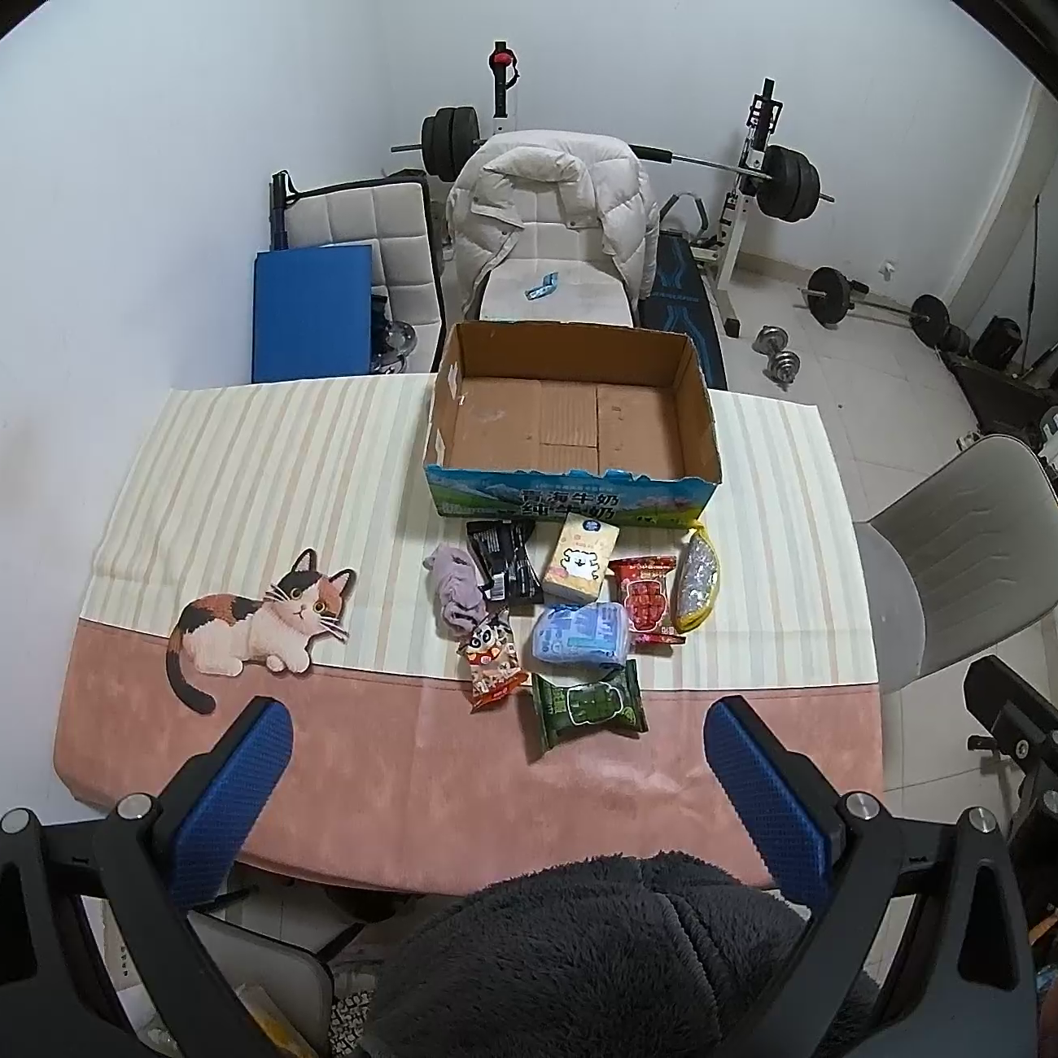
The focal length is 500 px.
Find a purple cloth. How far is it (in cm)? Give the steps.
Location: (456, 588)
Opposite edges: (444, 544), (470, 634)
Apparent span = sqrt((470 - 444)^2 + (634 - 544)^2) = 94 px
Physical span ≈ 11.2 cm
Distance = focal length * physical span / apparent span = 500 * 11.2 / 94 = 59.6 cm
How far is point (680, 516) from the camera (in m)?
0.582
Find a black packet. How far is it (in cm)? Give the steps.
Location: (507, 558)
Opposite edges: (499, 520), (509, 606)
Apparent span = sqrt((509 - 499)^2 + (606 - 520)^2) = 87 px
Physical span ≈ 10.6 cm
Distance = focal length * physical span / apparent span = 500 * 10.6 / 87 = 60.9 cm
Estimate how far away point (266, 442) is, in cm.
70.9
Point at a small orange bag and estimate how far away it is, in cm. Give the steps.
Location: (492, 670)
Opposite edges: (476, 626), (503, 698)
Apparent span = sqrt((503 - 476)^2 + (698 - 626)^2) = 77 px
Physical span ≈ 8.2 cm
Distance = focal length * physical span / apparent span = 500 * 8.2 / 77 = 53.2 cm
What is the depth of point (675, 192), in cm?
165.2
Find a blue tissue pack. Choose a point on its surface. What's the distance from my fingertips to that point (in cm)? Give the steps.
Where the fingertips would meet: at (497, 682), depth ≈ 13.1 cm
Blue tissue pack: at (580, 637), depth ≈ 51.4 cm
Forward = object depth - fingertip depth = 51.4 - 13.1 = 38.3 cm
Right of the fingertips ≈ 8.7 cm
Down from the fingertips ≈ 5.5 cm
Distance = sqrt(forward^2 + right^2 + down^2) = sqrt(38.3^2 + 8.7^2 + 5.5^2) = 39.7 cm
